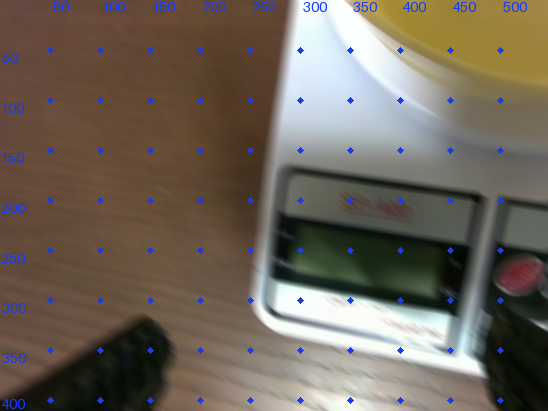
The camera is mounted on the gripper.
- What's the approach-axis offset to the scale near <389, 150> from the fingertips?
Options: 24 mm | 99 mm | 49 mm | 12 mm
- 49 mm
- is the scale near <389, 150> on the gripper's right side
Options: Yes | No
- Yes
